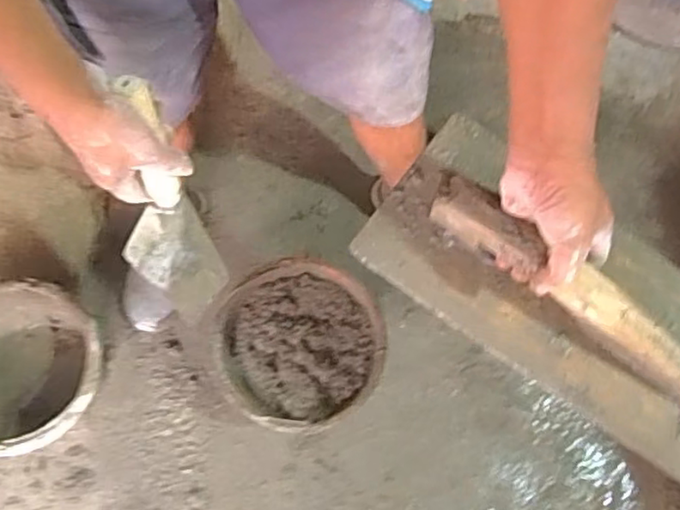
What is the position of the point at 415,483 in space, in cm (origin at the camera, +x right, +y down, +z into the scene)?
(12.5, 38.2, 105.0)

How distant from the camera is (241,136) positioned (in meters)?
1.209

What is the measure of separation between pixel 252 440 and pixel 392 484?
9.66 inches

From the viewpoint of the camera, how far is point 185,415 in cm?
107.0

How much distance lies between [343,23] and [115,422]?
0.788 metres

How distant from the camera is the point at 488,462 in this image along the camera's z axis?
1061 mm

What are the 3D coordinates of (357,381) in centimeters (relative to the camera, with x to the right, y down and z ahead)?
(2.6, 19.1, 95.1)

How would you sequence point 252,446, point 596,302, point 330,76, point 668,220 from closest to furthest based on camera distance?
point 596,302
point 330,76
point 252,446
point 668,220

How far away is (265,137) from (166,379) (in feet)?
1.573

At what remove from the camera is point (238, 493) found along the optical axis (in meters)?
1.040

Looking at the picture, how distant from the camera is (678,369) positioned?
1.680 feet

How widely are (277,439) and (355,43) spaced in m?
0.679

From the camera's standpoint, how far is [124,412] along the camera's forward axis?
1.082m

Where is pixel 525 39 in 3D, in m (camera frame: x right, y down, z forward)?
(0.122, -0.142, 0.425)

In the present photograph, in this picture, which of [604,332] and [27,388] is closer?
[604,332]

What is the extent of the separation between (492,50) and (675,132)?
38.9 cm

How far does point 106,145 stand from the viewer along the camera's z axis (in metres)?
0.492

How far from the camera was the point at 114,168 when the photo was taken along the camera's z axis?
1.667ft

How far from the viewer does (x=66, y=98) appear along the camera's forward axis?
0.452 meters

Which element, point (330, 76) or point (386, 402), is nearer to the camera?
point (330, 76)

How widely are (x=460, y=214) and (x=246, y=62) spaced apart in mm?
817

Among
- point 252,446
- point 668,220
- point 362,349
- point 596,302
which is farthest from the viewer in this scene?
point 668,220

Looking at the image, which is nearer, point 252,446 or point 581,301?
point 581,301
